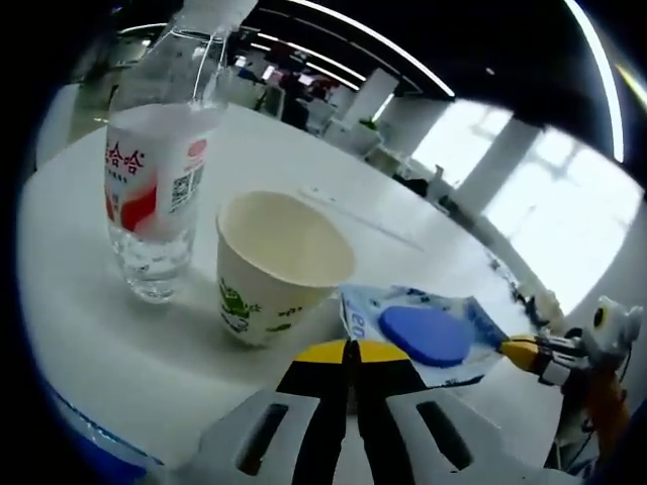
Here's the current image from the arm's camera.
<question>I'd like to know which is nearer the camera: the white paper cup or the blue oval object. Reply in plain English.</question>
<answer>The nearer one is the white paper cup.</answer>
